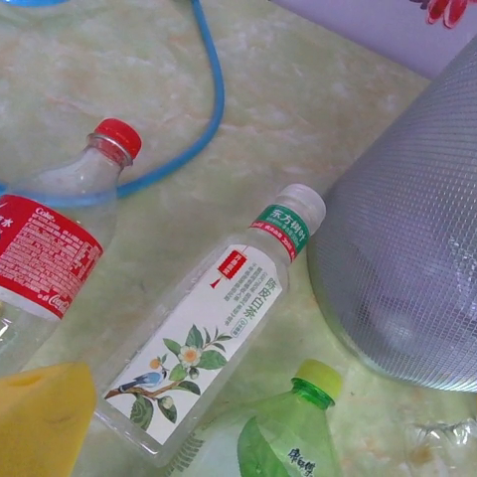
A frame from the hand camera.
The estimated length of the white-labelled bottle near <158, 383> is 7.9in.
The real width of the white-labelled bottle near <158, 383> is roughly 2.1in.
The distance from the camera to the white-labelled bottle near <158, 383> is 7.8in.
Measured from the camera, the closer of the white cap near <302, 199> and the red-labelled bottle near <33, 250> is the red-labelled bottle.
